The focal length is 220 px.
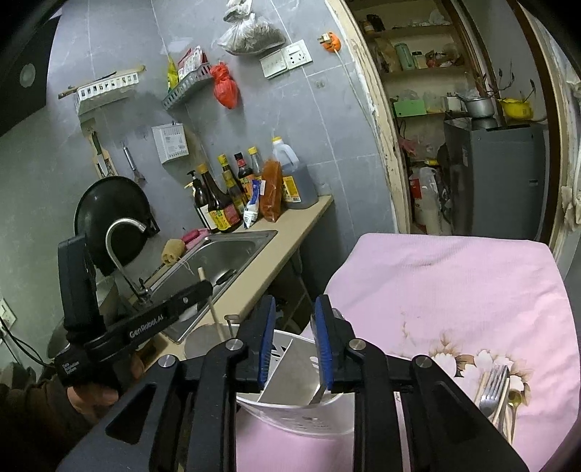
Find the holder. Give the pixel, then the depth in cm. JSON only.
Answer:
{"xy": [290, 367], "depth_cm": 19.0}

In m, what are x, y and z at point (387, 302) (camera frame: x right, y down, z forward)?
(0.145, 0.089, 0.311)

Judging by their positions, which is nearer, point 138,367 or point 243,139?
point 138,367

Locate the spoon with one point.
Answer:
(320,393)

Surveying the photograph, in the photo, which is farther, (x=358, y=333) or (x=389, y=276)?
(x=389, y=276)

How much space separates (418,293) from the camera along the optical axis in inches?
11.77

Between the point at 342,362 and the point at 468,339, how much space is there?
0.264 metres

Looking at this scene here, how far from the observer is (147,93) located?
0.626m

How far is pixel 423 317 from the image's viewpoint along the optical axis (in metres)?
0.265

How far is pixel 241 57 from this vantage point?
0.563 m

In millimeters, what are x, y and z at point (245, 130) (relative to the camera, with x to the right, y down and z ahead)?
(-175, -432, 754)

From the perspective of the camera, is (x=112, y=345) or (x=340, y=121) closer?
(x=112, y=345)

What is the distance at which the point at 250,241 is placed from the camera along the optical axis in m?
0.672

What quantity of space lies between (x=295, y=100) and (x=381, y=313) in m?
0.653

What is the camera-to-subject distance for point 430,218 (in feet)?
4.631

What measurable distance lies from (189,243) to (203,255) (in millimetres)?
87

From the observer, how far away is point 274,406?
0.131 m

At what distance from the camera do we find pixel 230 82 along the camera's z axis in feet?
1.980

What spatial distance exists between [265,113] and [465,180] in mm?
1012
